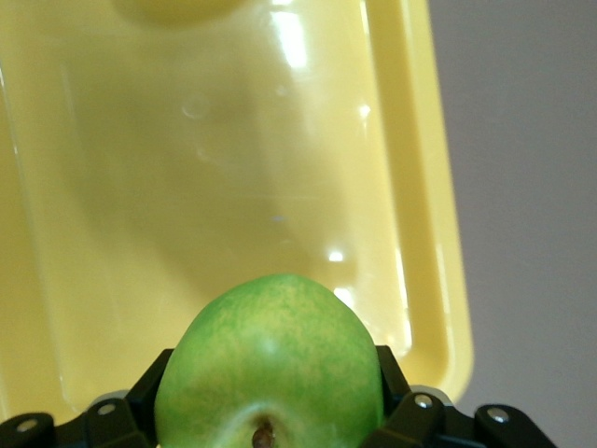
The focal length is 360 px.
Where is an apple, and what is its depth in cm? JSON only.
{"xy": [270, 364], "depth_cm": 10.3}
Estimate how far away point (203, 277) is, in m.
0.213
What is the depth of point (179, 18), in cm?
20.9
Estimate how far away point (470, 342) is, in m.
0.195
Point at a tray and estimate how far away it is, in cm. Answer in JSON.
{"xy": [234, 187], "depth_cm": 21.1}
